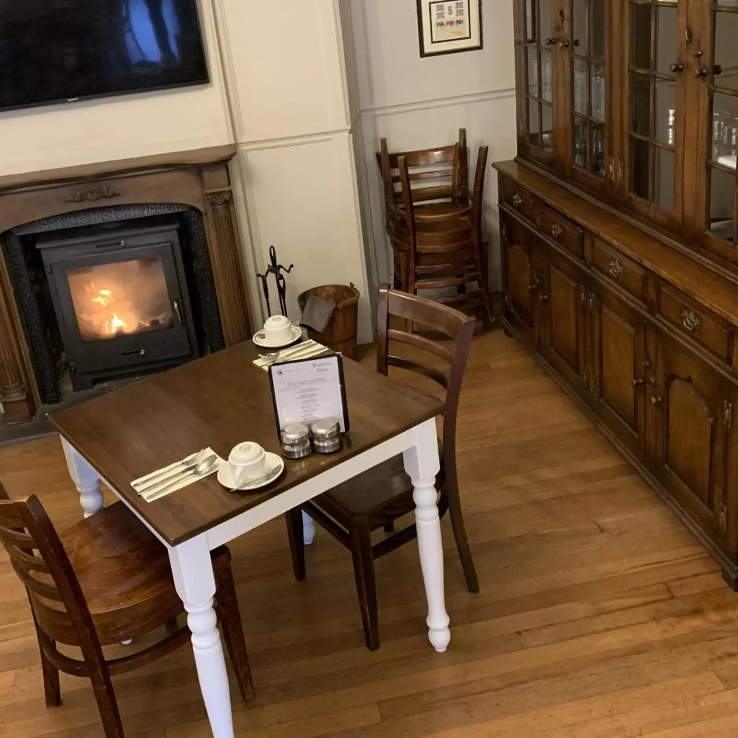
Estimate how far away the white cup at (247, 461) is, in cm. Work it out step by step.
Edges: (245, 441), (244, 486)
True size ≈ 10.0 cm
Apparent size = √((245 - 244)² + (486 - 441)²) = 45 px
Focal length ≈ 890 px
Depth = focal length × true size / apparent size = 890 × 10.0 / 45 = 197.8 cm
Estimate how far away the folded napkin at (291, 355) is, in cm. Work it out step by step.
Edges: (256, 366), (322, 344)
True size ≈ 20.1 cm
Apparent size = √((322 - 256)² + (366 - 344)²) = 70 px
Depth = focal length × true size / apparent size = 890 × 20.1 / 70 = 255.6 cm
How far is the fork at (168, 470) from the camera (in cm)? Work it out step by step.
Edges: (135, 489), (213, 453)
True size ≈ 20.2 cm
Apparent size = √((213 - 135)² + (489 - 453)²) = 86 px
Depth = focal length × true size / apparent size = 890 × 20.2 / 86 = 209.0 cm
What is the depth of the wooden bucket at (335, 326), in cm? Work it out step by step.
Edges: (352, 283), (352, 359)
True size ≈ 33.9 cm
Apparent size = 359 - 283 = 76 px
Depth = focal length × true size / apparent size = 890 × 33.9 / 76 = 397.0 cm
